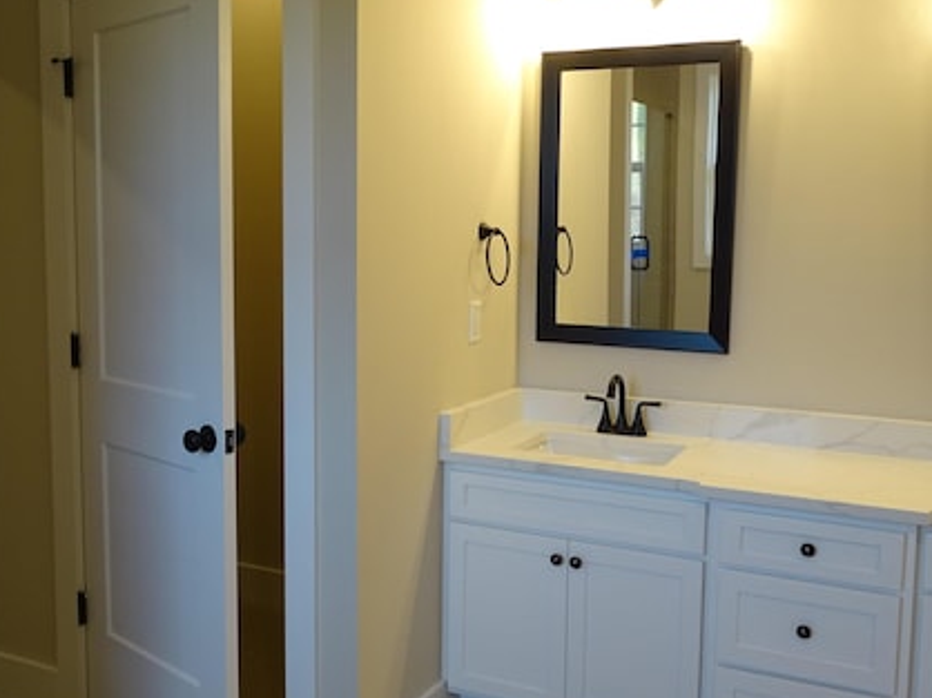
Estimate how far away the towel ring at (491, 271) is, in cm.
304.4
